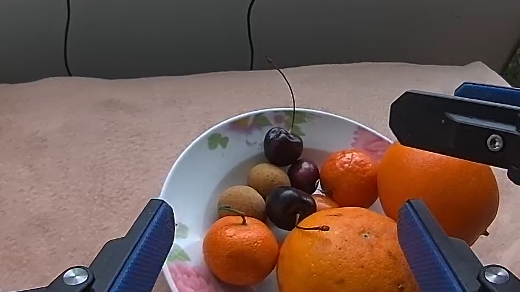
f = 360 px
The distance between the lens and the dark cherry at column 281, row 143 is 21.6 cm.
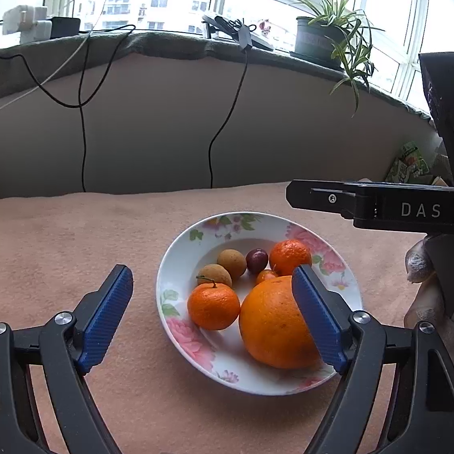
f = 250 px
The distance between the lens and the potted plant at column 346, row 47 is 36.0 cm.
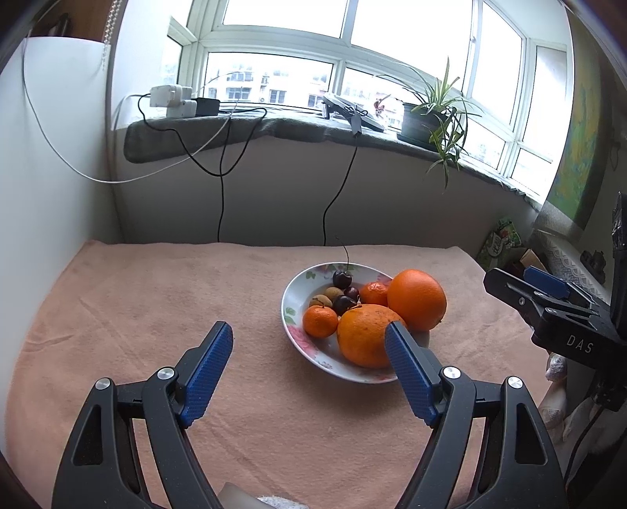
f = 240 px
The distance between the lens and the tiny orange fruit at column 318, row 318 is 23.3 cm.
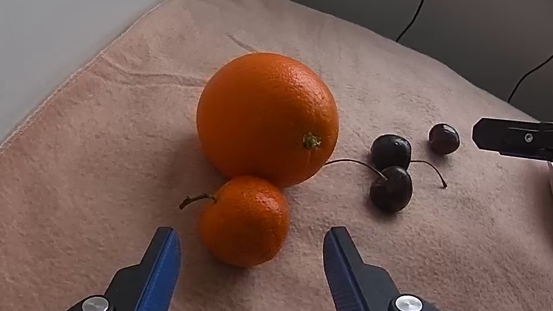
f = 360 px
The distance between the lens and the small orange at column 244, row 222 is 12.9 cm.
